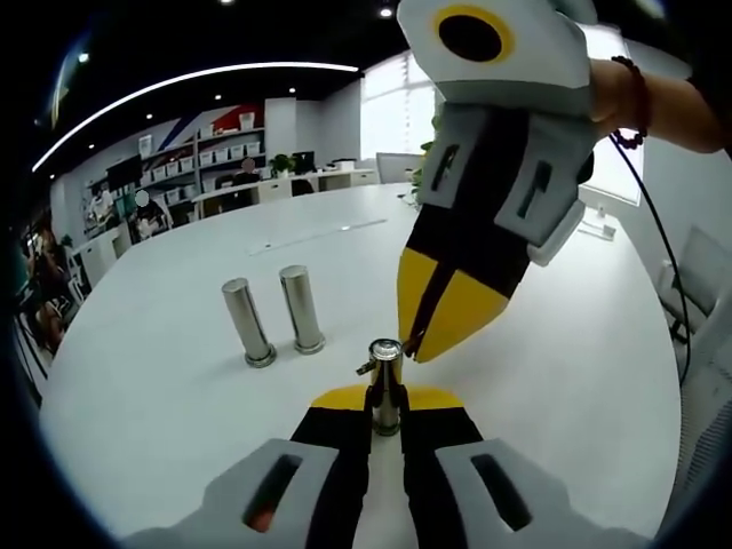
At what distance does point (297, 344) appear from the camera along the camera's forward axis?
175 mm

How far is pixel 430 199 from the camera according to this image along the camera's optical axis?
0.104 meters

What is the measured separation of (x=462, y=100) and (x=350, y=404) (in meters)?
0.147

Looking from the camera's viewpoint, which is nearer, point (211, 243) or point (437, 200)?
point (437, 200)

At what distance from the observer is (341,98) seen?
411.4 cm

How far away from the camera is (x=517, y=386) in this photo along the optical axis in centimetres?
13.7

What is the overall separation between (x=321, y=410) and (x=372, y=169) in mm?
3618

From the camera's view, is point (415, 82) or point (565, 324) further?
point (415, 82)

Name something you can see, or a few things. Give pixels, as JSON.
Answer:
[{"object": "cotter pin", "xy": [363, 367]}]

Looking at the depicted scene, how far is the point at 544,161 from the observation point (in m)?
0.070

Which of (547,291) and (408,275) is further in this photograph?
(547,291)

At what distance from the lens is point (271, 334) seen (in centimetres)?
19.1

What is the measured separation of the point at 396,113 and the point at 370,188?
3.050m

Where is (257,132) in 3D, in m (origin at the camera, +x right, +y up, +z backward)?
(-2.625, 3.118, -3.988)

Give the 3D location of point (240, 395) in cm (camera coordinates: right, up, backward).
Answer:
(-9.6, -8.0, -13.2)

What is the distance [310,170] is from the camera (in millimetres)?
3379

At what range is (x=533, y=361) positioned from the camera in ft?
0.506

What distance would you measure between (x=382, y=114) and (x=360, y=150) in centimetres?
88.4
